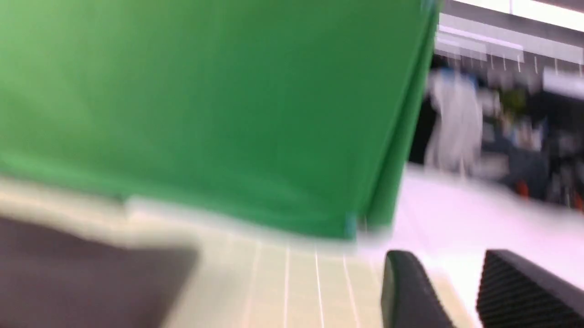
Can you tell how far the bright green plain fabric located at <205, 105> is from the camera? Use millimeters. About 684 millimetres
